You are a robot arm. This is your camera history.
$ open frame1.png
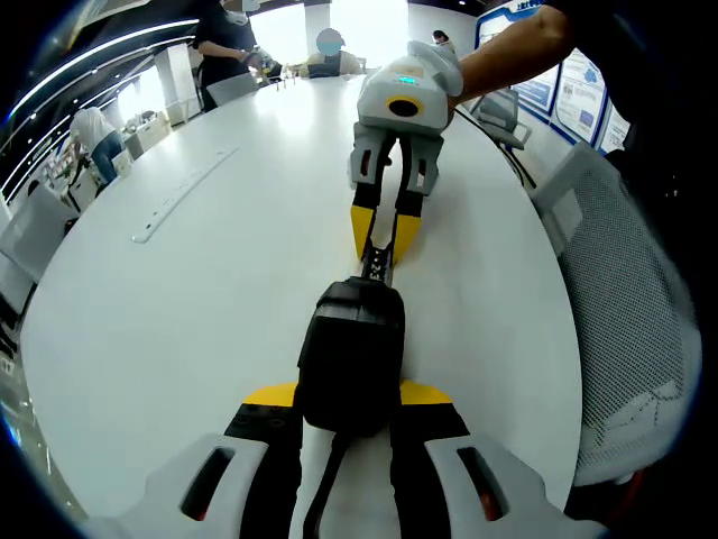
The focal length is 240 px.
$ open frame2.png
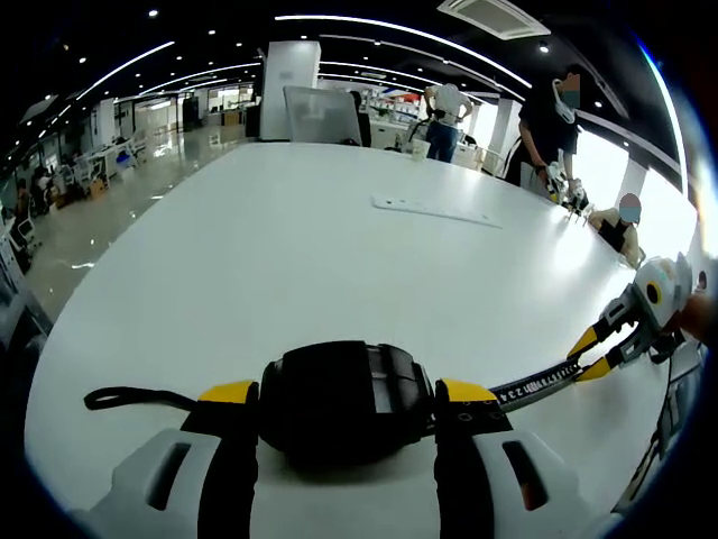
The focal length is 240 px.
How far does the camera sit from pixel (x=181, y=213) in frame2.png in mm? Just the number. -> 327
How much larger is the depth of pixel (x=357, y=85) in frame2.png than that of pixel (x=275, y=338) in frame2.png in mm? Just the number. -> 4548
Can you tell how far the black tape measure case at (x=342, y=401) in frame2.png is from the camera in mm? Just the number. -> 72
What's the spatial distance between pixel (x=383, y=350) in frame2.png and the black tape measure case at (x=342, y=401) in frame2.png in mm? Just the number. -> 26
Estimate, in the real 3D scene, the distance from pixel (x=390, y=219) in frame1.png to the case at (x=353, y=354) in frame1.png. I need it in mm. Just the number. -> 210
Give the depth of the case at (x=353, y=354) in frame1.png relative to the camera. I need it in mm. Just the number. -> 86
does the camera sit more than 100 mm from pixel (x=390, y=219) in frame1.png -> yes
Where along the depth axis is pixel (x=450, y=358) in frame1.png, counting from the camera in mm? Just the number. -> 171
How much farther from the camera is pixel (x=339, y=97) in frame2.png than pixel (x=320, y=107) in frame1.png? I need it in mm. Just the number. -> 372
